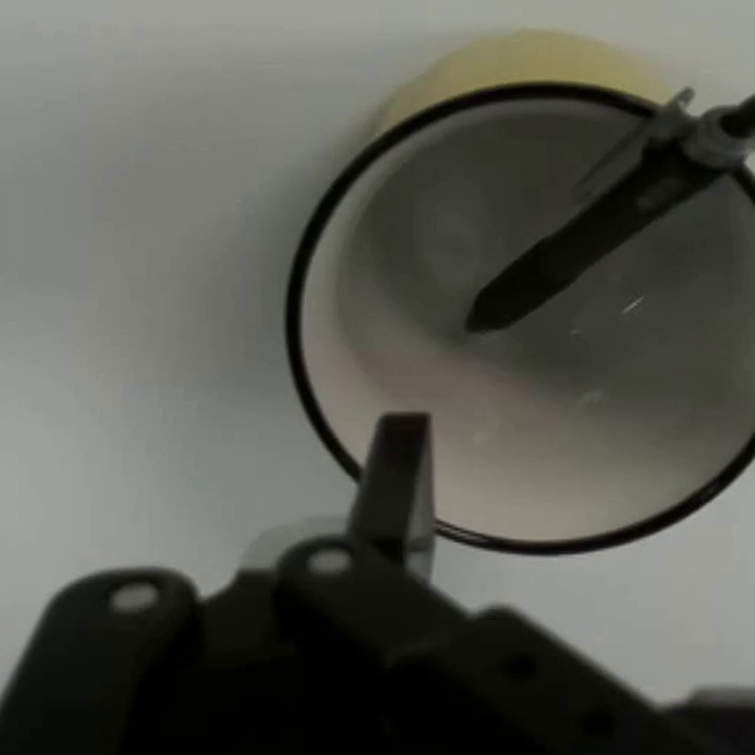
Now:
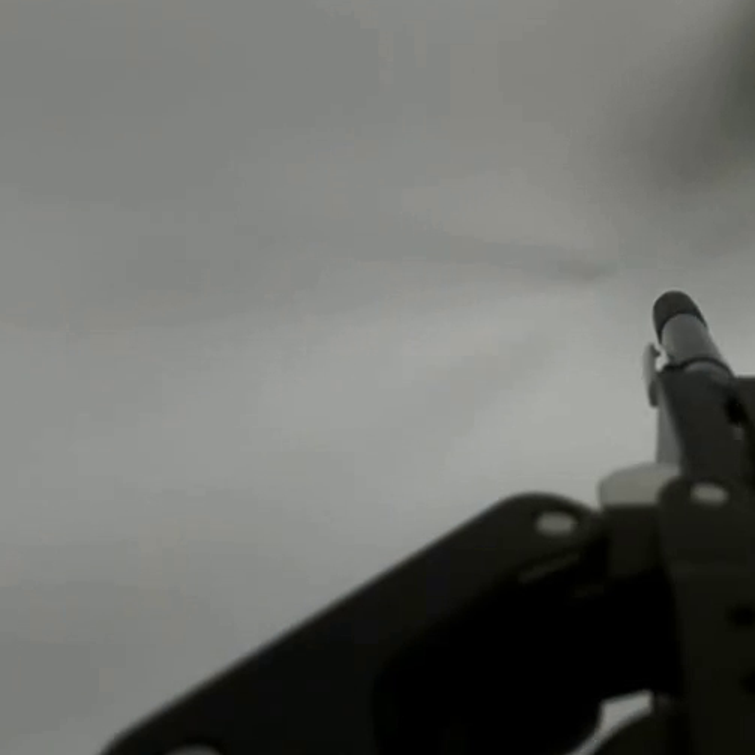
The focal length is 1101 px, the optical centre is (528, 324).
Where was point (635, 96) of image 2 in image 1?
[138, 267]
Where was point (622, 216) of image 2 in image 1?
[139, 392]
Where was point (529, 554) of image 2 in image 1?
on the gripper
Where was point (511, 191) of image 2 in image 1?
[5, 329]
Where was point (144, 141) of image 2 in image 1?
out of view
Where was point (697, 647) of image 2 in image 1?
on the gripper
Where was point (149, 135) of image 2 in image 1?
out of view
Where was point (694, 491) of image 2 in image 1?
on the gripper
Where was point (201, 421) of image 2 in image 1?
out of view
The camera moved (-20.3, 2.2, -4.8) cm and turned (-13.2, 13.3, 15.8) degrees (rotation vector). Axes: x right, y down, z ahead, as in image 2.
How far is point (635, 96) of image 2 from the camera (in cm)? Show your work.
In image 1: (138, 267)
Lens distortion: small
Without the rotation = (138, 267) rotated by (13.2, -13.3, -15.8) degrees = (-236, 151)
Parallax in x = -236 - 635 = -871 px
Pixels from centre = -236 - 528 = -764 px
Depth = (focal length * move right - pixels from centre * move ahead) / parallax = (1101 * (-20.3) - (-764) * (-4.8)) / (-871) = (-22350.3 - 3667.2) / (-871) = -26017.5 / (-871) = 29.9 cm
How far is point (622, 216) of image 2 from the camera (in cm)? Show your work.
In image 1: (139, 392)
Lens distortion: small
Without the rotation = (139, 392) rotated by (13.2, -13.3, -15.8) degrees = (-176, 287)
Parallax in x = -176 - 622 = -798 px
Pixels from centre = -176 - 528 = -704 px
Depth = (focal length * move right - pixels from centre * move ahead) / parallax = (1101 * (-20.3) - (-704) * (-4.8)) / (-798) = (-22350.3 - 3379.2) / (-798) = -25729.5 / (-798) = 32.2 cm
